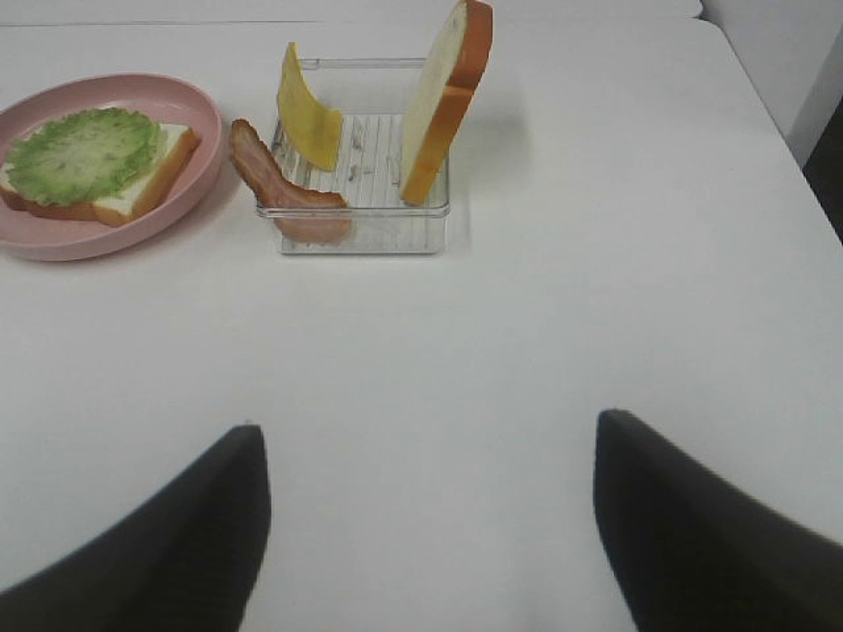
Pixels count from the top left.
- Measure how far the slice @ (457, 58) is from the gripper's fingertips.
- 331 millimeters.
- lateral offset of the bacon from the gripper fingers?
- Left: 104 millimeters.
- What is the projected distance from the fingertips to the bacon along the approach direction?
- 337 millimeters.
